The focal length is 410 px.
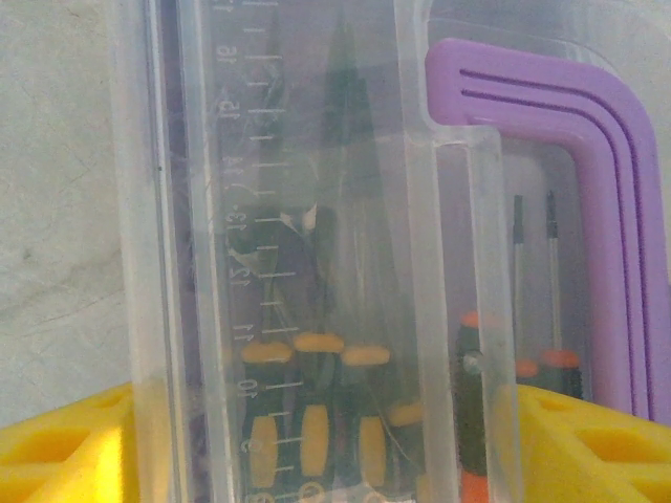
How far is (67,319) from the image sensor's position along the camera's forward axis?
18.4 cm

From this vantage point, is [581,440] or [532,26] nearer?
[581,440]

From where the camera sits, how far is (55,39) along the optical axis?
0.183 meters

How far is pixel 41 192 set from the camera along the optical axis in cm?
18.2

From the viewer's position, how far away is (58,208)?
0.601 ft

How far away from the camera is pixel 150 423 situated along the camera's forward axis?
8.3cm

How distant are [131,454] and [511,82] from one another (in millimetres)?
107

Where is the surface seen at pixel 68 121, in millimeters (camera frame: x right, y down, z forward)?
(-118, -59, 184)

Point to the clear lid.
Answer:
(316, 157)

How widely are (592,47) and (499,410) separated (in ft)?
0.744

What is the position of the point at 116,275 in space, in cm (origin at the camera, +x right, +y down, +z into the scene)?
(-9.7, 1.0, 18.7)

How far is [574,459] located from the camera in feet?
0.209

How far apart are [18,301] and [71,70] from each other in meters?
0.106

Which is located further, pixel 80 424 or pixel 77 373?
pixel 77 373

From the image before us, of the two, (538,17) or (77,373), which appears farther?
(538,17)

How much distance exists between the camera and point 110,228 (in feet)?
0.612

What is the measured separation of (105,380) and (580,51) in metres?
0.295

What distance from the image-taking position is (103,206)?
186 mm
